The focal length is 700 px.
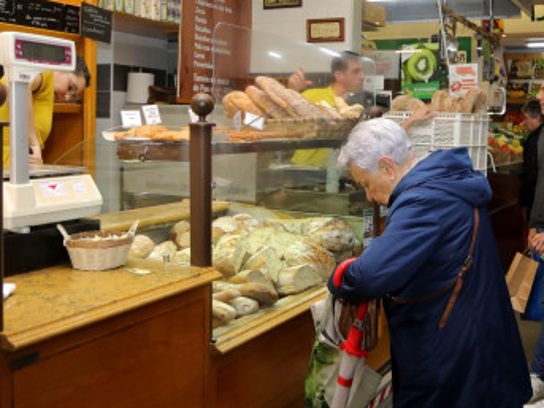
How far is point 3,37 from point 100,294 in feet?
2.60

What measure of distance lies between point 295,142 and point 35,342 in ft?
6.22

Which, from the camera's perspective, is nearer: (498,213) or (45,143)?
(45,143)

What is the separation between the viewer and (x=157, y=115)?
309 centimetres

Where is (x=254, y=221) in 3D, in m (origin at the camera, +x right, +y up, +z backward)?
(-0.08, -0.08, -3.62)

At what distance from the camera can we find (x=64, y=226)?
2544mm

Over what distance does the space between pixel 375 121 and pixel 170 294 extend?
925mm

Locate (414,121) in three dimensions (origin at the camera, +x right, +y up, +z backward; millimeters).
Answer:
(840, 484, -3958)

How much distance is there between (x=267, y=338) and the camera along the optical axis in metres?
2.92

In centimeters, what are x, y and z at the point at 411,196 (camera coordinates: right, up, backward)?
(45, 3, -219)

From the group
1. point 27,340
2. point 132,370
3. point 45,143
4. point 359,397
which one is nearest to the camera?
point 27,340

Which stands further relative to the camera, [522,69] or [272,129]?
[522,69]

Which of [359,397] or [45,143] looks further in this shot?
[45,143]

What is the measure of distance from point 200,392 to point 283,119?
1.53 meters

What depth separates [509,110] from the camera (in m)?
15.1

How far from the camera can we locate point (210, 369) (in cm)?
257

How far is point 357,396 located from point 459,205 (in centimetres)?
82

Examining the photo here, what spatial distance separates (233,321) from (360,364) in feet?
2.01

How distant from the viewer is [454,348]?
2.24m

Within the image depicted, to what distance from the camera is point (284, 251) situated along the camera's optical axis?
338cm

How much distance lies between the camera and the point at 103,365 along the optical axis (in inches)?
81.5

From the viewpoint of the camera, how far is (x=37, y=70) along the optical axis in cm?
209

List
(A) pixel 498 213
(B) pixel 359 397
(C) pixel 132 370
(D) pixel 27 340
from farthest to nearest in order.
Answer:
(A) pixel 498 213
(B) pixel 359 397
(C) pixel 132 370
(D) pixel 27 340
